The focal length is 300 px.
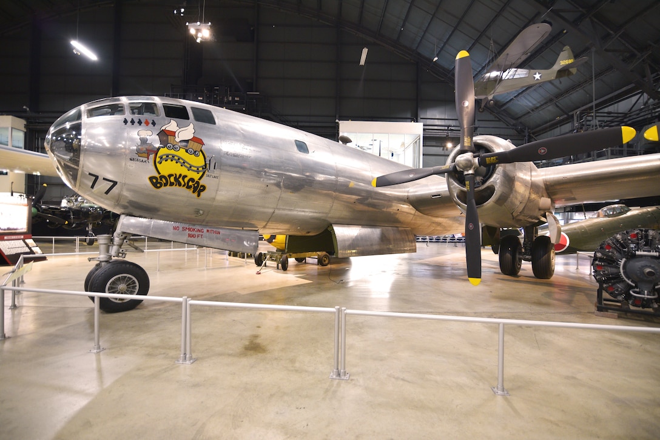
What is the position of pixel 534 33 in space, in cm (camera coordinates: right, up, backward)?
(871, 794, -1280)

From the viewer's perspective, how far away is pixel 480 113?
27812mm

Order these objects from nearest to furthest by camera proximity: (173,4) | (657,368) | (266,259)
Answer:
(657,368) → (266,259) → (173,4)

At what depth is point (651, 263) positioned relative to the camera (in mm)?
4988

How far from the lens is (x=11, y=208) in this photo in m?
11.3

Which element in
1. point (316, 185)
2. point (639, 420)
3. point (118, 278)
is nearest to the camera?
point (639, 420)

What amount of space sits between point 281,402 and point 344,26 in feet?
98.4

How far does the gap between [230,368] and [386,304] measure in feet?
12.1

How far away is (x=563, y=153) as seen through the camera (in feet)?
18.4

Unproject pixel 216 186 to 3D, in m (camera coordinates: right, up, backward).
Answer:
(-2.09, 0.62, -5.53)

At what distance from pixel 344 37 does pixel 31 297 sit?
27944mm

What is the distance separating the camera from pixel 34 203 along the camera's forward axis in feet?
62.5

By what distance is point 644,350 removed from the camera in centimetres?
400

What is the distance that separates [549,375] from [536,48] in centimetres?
2115

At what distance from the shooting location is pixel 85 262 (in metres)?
11.8

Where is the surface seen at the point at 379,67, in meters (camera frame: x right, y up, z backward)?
(4.42, 13.64, -26.89)

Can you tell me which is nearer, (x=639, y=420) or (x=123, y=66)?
(x=639, y=420)

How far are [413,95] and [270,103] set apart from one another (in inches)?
502

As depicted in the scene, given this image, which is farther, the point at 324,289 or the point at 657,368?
the point at 324,289

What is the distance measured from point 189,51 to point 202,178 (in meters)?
26.3

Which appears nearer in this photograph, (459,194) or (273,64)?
(459,194)

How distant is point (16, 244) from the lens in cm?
1130

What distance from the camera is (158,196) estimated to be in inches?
203
